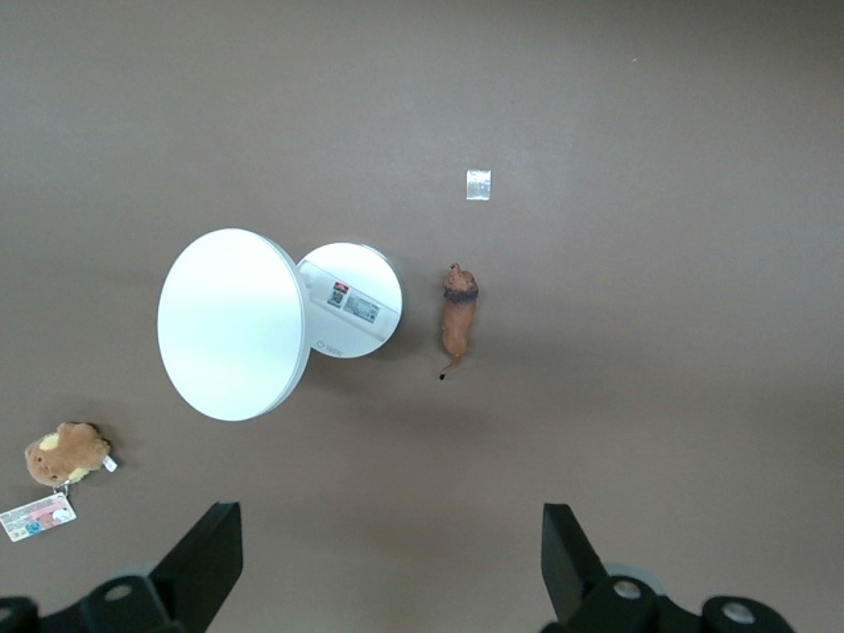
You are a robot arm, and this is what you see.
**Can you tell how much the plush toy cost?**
No, the photo doesn't show that.

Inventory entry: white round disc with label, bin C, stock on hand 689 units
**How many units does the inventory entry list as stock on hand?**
689 units

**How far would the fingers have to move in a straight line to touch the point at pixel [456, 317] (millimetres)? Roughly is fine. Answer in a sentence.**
The point at pixel [456, 317] is located 338 millimetres from the end effector's fingertips.

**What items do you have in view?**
Two white round objects, a small brown animal figurine, a tagged plush toy, a small silvery square and black gripper fingers.

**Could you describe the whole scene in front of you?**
I'm looking down at a plain grayish-brown surface with two white round objects touching near the middle left. A small brown animal figurine lies to their right, with a small silvery square beyond it, and a brown plush toy with a tag is at the left edge. My two black gripper fingers show along the bottom.

